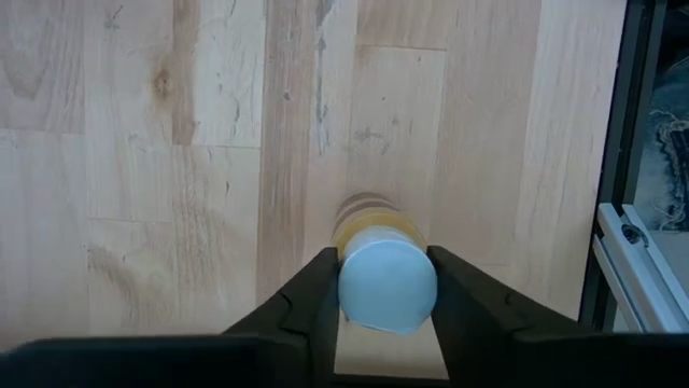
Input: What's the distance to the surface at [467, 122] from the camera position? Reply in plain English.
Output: Roughly 7.4 inches.
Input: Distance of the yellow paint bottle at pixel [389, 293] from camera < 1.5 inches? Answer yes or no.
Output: no
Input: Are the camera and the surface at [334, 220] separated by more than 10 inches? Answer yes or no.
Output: no
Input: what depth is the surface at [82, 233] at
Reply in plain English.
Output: Its depth is about 7.6 inches.
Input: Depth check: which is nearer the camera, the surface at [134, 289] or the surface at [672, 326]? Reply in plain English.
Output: That would be the surface at [672, 326].
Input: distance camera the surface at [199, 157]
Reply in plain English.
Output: Maybe 7.4 inches.
